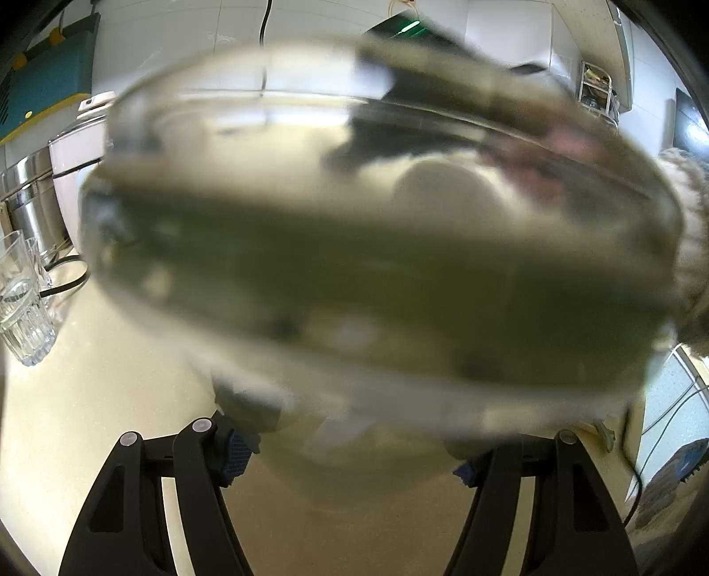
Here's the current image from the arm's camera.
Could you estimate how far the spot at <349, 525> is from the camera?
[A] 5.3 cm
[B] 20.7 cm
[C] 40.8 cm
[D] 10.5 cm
[D]
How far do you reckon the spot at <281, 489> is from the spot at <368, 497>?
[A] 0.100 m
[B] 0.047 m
[B]
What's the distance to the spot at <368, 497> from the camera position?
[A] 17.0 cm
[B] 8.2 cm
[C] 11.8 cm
[C]
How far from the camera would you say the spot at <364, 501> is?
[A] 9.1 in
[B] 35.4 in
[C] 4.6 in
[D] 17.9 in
[C]
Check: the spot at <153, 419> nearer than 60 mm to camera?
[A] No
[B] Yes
[A]
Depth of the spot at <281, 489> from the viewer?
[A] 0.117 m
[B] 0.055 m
[A]
